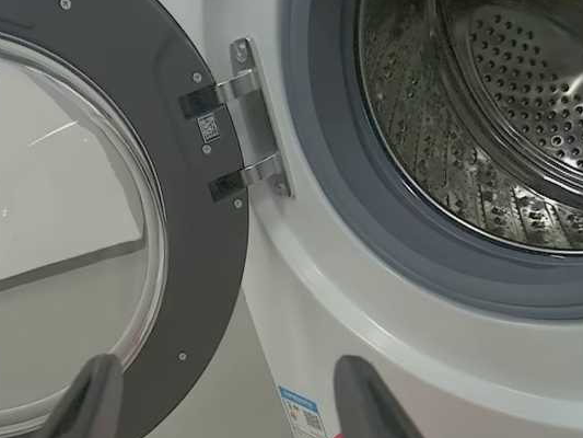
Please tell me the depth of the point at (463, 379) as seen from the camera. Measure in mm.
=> 446 mm
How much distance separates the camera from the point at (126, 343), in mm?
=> 428 mm
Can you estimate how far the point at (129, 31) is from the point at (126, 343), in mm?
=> 243 mm
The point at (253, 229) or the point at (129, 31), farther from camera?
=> the point at (253, 229)
